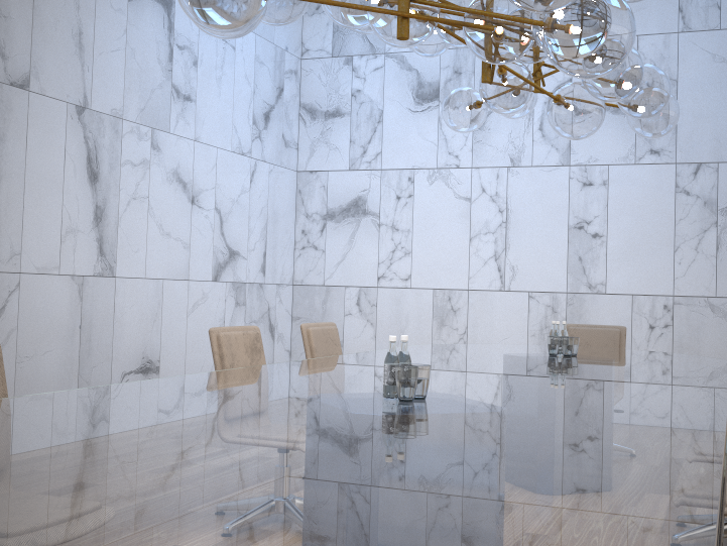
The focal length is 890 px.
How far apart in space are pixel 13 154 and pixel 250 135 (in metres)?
3.16

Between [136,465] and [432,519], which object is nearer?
[432,519]

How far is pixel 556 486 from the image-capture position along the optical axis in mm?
1703

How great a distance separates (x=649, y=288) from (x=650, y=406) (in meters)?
5.62

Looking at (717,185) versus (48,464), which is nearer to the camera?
(48,464)

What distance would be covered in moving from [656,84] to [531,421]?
2.50 meters

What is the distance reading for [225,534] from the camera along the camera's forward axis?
52.1 inches

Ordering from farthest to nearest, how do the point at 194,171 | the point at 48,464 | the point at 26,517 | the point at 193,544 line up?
the point at 194,171 > the point at 48,464 > the point at 26,517 > the point at 193,544

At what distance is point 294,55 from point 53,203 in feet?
13.4

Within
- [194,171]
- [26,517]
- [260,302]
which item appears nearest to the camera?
[26,517]

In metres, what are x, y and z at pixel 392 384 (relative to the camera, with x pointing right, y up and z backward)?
(0.10, -0.38, -3.03)

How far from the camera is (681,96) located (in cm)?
832

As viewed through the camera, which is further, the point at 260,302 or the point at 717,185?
the point at 260,302

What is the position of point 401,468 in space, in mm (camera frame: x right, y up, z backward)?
(79, -402, -1844)

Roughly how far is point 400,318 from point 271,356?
55.7 inches

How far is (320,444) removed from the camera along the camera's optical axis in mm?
2108

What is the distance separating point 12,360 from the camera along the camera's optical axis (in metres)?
6.14

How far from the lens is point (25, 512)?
1.42m

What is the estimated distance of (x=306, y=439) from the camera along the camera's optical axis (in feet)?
7.14

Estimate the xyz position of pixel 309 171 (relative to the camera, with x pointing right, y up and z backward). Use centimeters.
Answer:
(-60, 112, -985)

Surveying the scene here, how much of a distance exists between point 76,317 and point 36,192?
0.99 m

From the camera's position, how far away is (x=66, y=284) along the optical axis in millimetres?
6589

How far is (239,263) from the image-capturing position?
8.81 m
